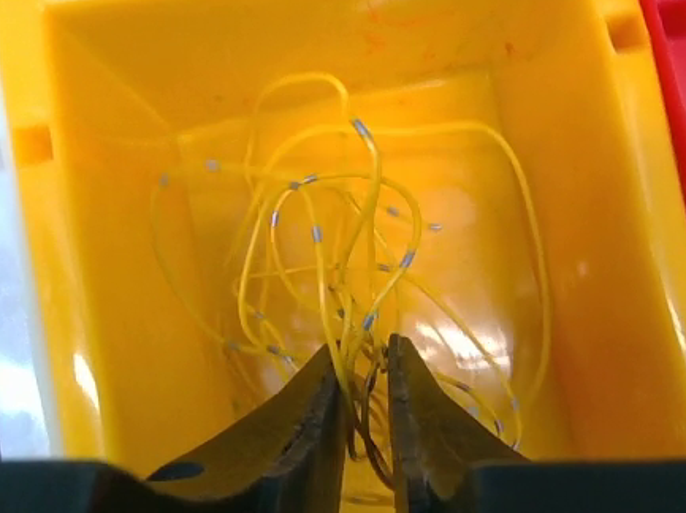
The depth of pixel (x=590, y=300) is 14.4 cm.
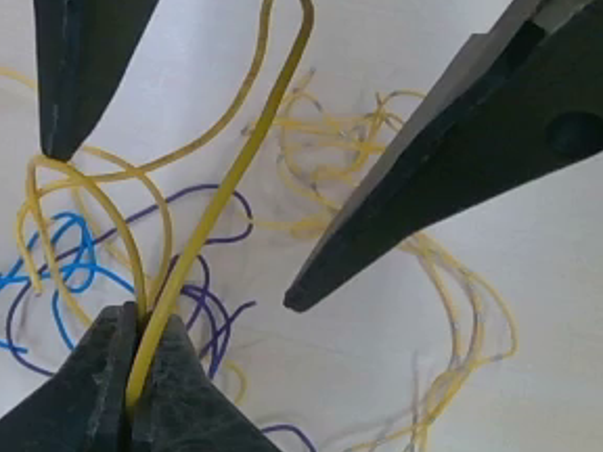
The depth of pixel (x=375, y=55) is 34.0 cm.
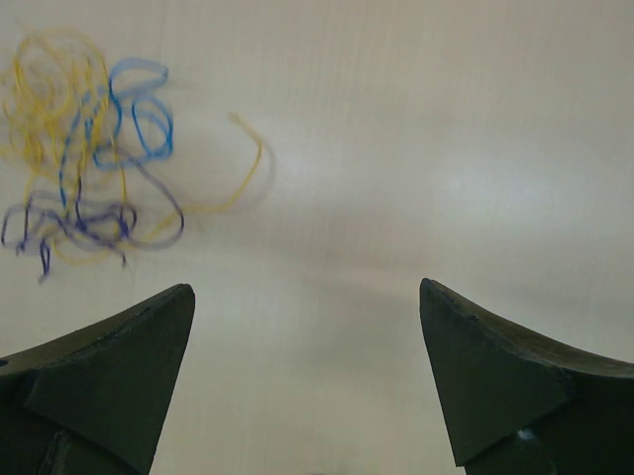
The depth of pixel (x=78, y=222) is 29.2 cm.
